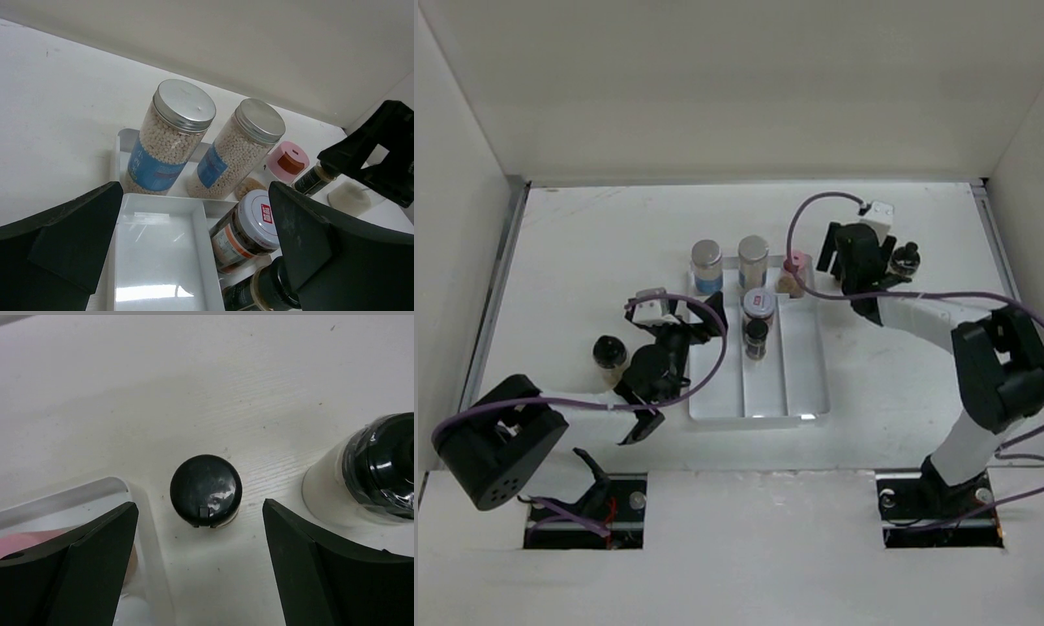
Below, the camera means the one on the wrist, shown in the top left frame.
> For alignment with the tray at (x=162, y=241), is a rightward move of the end effector required? Yes or no?
no
> how far till the fingertips are even with the tray at (x=162, y=241)
3.0 centimetres ahead.
